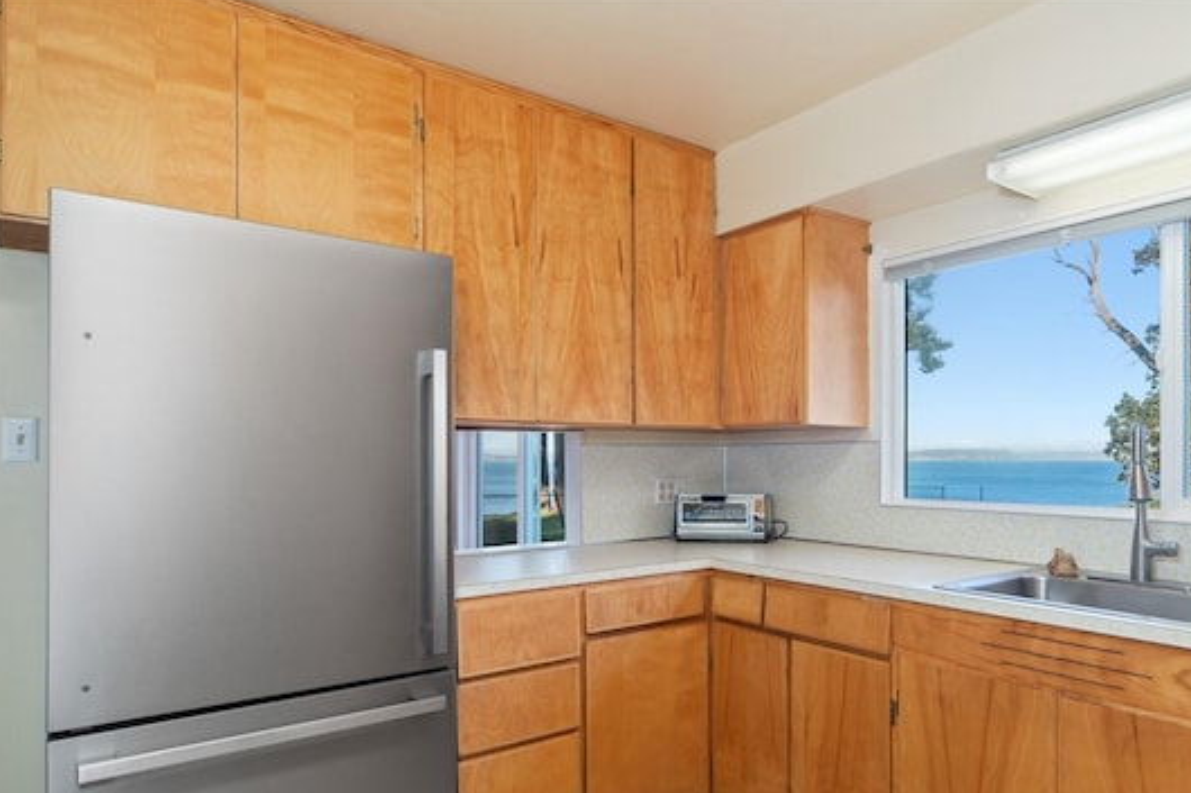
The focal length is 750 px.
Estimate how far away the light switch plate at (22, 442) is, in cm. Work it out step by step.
Edge pixels: (20, 416), (20, 463)
True size ≈ 12.0 cm
Apparent size = 463 - 416 = 47 px
Distance = focal length * true size / apparent size = 750 * 12.0 / 47 = 191.5 cm
